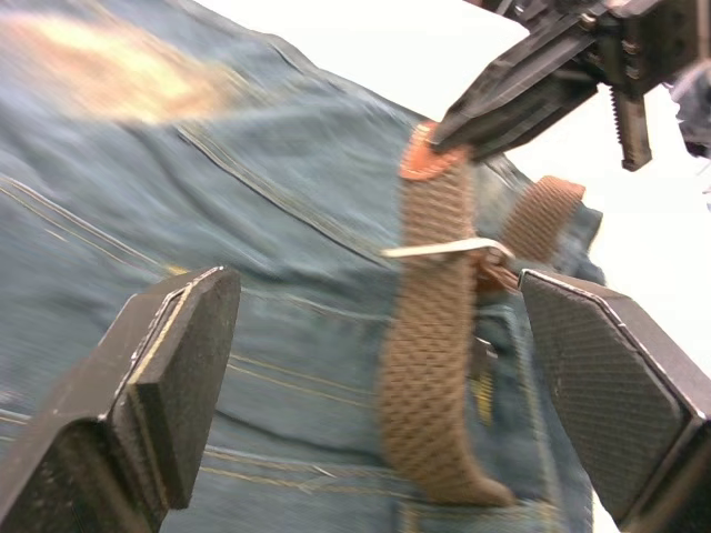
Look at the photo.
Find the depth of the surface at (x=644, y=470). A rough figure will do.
6 cm

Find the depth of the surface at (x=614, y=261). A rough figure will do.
36 cm

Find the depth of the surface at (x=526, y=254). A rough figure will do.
25 cm

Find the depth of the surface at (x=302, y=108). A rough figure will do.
39 cm

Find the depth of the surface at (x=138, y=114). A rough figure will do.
33 cm

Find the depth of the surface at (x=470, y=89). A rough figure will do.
18 cm

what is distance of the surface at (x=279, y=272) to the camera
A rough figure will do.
28 cm

